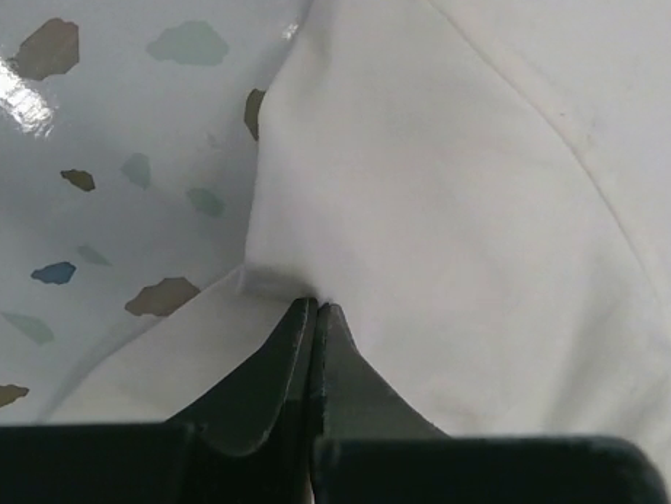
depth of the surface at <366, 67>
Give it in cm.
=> 16.0 cm or so.
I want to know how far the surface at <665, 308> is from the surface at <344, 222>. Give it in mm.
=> Straight line: 140 mm.
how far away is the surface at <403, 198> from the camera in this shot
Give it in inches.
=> About 6.9 in from the camera.
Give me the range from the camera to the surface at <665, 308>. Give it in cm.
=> Close to 22.1 cm.
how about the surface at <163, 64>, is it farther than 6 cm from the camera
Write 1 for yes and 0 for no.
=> 1
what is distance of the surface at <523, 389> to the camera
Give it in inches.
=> I'd say 8.4 in.
